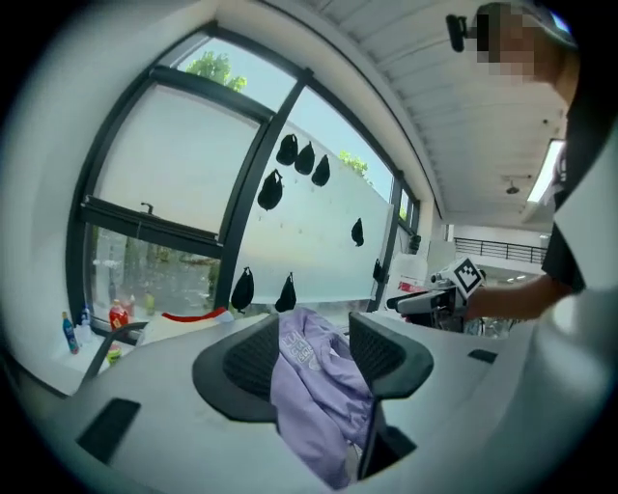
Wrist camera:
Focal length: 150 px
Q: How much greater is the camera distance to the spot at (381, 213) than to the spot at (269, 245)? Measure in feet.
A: 2.4 feet
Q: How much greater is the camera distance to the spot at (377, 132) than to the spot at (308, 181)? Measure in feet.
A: 0.9 feet
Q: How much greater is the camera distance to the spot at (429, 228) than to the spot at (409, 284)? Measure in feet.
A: 4.1 feet
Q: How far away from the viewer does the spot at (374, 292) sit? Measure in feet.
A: 5.6 feet
